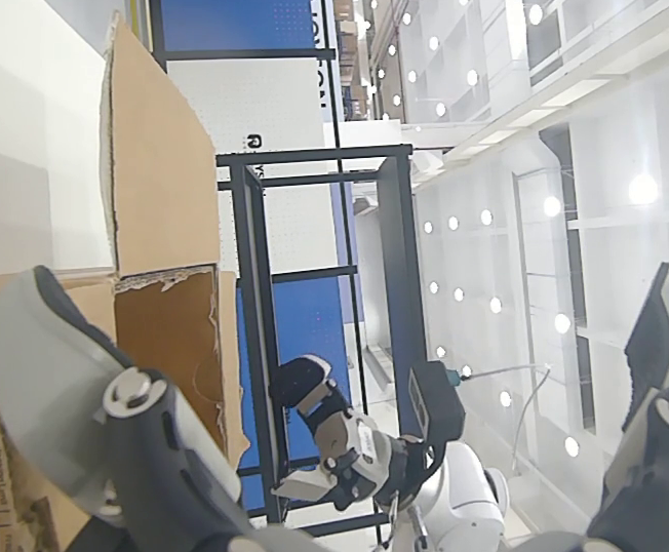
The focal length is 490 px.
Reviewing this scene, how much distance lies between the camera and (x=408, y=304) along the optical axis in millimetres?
1092

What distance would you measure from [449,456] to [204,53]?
10.552ft

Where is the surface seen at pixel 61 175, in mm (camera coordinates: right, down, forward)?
(-288, -107, 559)

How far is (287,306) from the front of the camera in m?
3.30

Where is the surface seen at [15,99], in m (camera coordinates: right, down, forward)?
(-0.286, -0.159, 0.471)

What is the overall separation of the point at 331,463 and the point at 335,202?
295.6 cm

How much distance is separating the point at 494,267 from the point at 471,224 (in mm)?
641

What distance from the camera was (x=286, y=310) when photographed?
3.30 m

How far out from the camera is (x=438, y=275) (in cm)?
667.6

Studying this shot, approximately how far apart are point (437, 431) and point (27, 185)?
429 millimetres

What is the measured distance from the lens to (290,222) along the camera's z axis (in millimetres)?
3259

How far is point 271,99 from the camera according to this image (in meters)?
3.20

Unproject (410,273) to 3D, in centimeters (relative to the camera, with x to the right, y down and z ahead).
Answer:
(16.5, -0.5, 106.3)

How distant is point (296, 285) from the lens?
3.30 metres

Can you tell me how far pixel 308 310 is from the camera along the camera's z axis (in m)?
3.32

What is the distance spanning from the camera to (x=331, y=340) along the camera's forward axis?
3.36 meters
